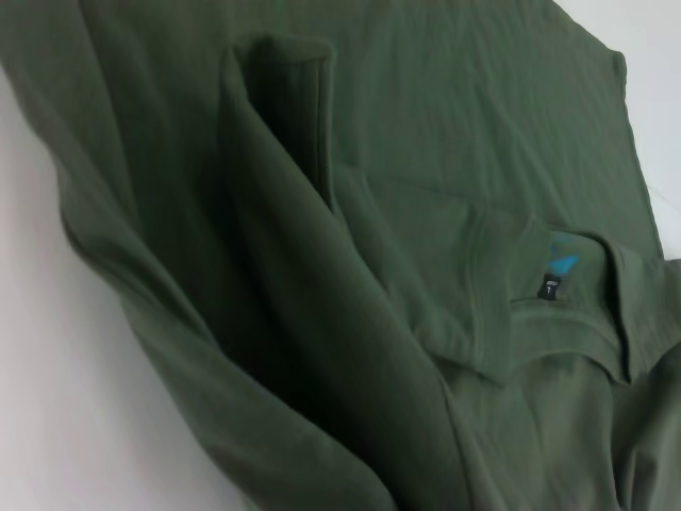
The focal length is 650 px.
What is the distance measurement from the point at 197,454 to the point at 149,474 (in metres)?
0.016

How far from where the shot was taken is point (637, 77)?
2.010ft

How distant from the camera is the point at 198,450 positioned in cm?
19.1

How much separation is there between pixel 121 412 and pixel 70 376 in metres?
0.017

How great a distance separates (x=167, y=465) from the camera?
18.3 cm

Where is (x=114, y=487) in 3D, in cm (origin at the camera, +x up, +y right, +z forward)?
(-6.0, -5.8, 17.3)

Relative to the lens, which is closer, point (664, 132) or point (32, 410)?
point (32, 410)

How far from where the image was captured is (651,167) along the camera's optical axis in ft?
1.861

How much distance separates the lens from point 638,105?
59.0 centimetres

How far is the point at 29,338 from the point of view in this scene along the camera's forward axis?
16.9cm

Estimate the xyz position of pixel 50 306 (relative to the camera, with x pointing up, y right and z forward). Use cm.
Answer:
(-1.2, -7.5, 17.5)

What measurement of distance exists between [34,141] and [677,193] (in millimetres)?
579

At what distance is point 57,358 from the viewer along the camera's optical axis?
6.79 inches

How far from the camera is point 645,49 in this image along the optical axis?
656 millimetres

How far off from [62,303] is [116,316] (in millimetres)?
16

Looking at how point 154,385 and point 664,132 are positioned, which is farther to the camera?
point 664,132

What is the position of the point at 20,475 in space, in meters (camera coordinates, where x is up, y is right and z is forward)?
(-0.052, -0.076, 0.159)

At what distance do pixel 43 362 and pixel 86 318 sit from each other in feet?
0.054

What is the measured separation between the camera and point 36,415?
0.542ft
